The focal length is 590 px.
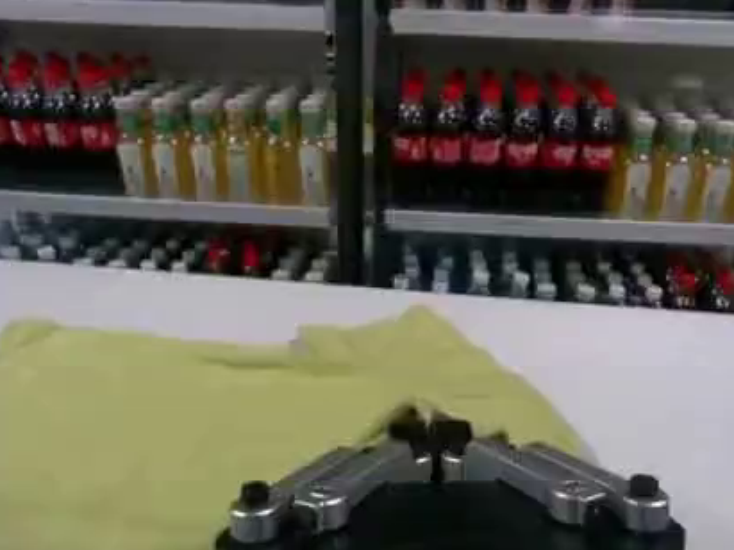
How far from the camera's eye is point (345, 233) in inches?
42.48

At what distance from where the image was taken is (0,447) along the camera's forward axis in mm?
405

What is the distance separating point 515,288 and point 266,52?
762mm

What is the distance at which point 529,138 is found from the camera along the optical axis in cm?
108.4

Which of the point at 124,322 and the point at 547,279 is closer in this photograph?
the point at 124,322

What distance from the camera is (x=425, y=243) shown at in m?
1.368

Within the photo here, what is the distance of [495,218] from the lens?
1110 mm

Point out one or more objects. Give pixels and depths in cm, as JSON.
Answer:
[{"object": "green fabric", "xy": [106, 449], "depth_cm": 40.6}]

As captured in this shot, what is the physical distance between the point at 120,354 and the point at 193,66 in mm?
1060

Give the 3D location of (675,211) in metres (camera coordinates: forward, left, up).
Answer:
(1.081, -0.586, 0.121)

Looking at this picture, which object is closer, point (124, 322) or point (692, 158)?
point (124, 322)

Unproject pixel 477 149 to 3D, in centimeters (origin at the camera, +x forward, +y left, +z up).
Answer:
(110.3, -20.8, 23.3)

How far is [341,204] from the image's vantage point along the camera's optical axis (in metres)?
1.065

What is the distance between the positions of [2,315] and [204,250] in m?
0.775

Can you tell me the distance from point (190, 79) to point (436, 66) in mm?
561

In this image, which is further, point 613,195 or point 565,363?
point 613,195

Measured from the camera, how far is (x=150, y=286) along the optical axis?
0.667 metres

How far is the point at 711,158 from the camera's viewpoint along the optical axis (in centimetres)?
104.0
